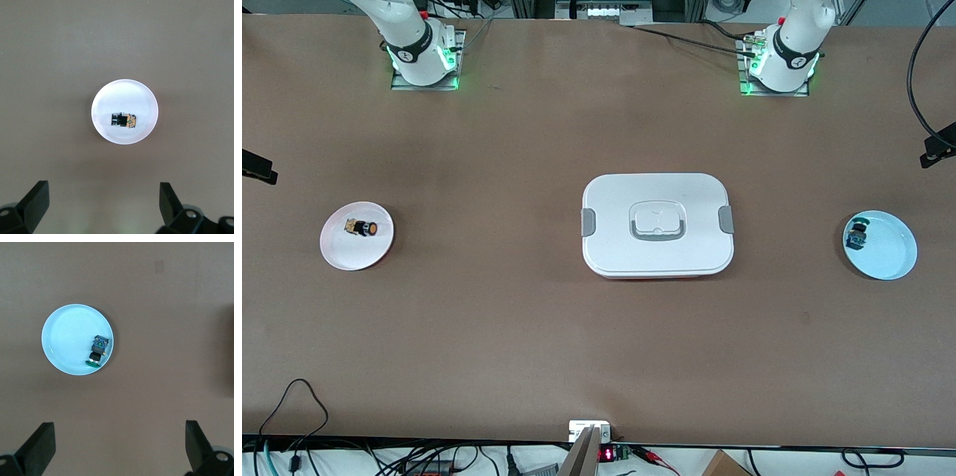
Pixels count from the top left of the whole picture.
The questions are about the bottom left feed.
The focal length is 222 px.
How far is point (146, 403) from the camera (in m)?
0.611
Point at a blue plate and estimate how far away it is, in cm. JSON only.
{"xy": [65, 345], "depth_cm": 58.3}
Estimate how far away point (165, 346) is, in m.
0.583
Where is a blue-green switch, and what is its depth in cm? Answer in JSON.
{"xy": [99, 349], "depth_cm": 55.5}
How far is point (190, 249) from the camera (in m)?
0.542
